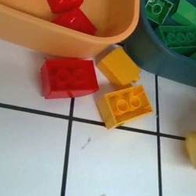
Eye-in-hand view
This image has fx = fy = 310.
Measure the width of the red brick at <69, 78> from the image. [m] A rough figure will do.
The red brick at <69, 78>: about 0.05 m.
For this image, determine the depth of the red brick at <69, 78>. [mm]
Around 288 mm.
